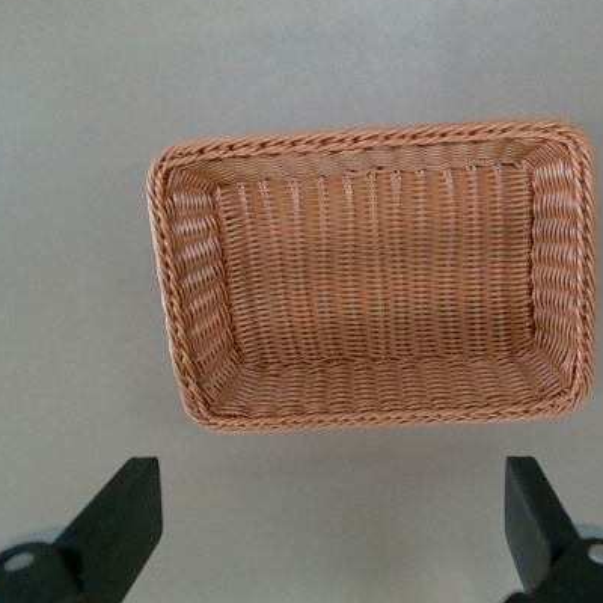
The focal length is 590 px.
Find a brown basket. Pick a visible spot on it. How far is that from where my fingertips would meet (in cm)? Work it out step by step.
Where the fingertips would meet: at (334, 470), depth: about 16.4 cm
Brown basket: at (398, 273), depth: about 51.4 cm
Forward = object depth - fingertip depth = 51.4 - 16.4 = 35.0 cm
Right of the fingertips: about 3.5 cm
Down from the fingertips: about -4.1 cm
Distance = sqrt(forward^2 + right^2 + down^2) = sqrt(35.0^2 + 3.5^2 + (-4.1)^2) = 35.4 cm
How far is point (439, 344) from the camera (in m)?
0.526
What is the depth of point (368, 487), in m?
0.560
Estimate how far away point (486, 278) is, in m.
0.512
